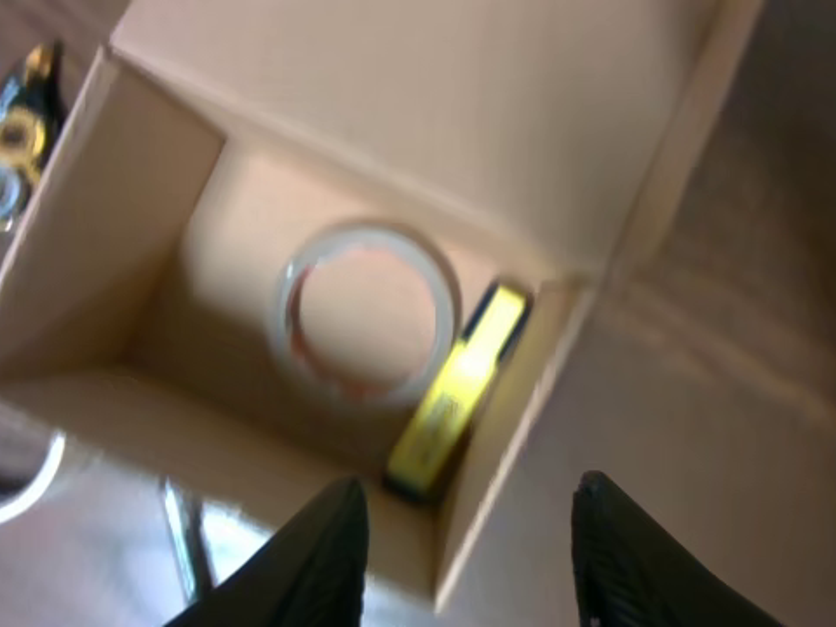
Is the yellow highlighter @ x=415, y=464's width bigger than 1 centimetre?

Yes

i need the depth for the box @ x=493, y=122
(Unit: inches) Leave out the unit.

8

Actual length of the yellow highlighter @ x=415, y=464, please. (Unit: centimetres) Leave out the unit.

12

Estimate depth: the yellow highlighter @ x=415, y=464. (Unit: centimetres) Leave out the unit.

29

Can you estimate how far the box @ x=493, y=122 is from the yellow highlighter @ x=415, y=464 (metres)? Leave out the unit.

0.18

